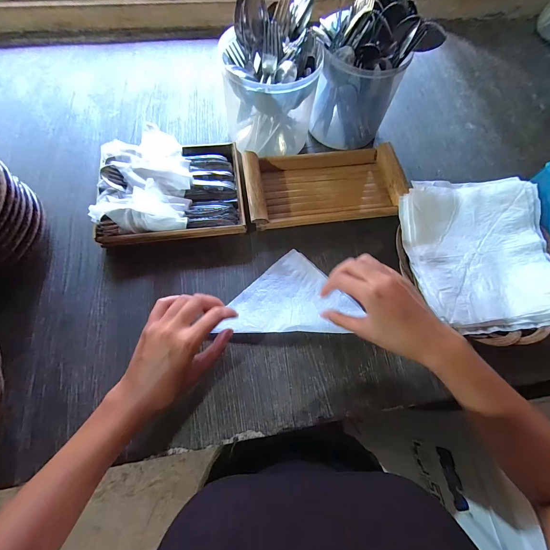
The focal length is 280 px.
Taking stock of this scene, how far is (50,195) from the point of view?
43.0 cm

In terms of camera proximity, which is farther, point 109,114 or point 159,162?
point 109,114

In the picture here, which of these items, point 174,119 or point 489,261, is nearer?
point 489,261

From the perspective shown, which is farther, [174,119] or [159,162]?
[174,119]

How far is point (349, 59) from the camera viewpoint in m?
0.38

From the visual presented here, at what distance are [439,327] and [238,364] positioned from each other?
0.23 meters

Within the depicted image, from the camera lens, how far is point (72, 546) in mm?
1019

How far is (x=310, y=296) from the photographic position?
38.8 cm

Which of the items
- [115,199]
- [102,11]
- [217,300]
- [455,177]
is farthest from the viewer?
[102,11]

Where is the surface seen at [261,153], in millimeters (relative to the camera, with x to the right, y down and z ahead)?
(-23, -201, 464)

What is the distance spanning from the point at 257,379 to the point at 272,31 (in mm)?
467

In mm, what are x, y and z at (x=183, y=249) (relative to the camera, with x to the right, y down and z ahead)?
(-133, -37, 405)

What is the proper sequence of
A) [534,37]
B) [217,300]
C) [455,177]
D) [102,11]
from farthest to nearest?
[534,37] > [102,11] > [455,177] > [217,300]

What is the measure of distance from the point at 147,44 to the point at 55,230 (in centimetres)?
46.5

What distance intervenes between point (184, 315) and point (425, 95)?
63.9cm

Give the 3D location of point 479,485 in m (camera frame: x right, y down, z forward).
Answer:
(0.321, 0.330, 0.439)

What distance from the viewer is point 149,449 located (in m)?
0.32

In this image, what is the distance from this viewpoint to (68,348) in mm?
351

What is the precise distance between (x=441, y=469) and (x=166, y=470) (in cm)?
103.9

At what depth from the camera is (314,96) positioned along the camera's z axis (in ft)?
1.55

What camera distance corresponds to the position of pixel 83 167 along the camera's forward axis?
459 millimetres

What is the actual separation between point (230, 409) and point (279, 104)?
0.40 m

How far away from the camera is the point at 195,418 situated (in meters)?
0.33
